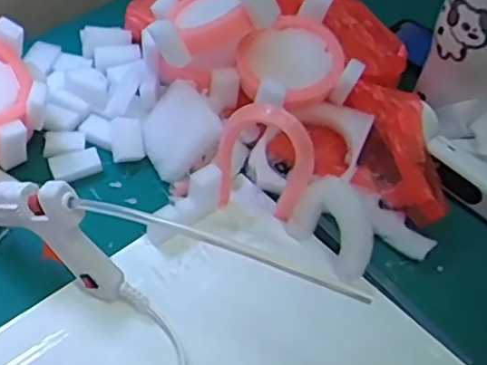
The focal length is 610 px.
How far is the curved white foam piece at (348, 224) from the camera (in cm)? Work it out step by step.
Edge pixels: (300, 198), (370, 257)
Real size ~ 7.8 cm
Apparent size = sqrt((370 - 300)**2 + (257 - 198)**2) = 92 px
Distance = focal length * real size / apparent size = 610 * 7.8 / 92 = 51.7 cm
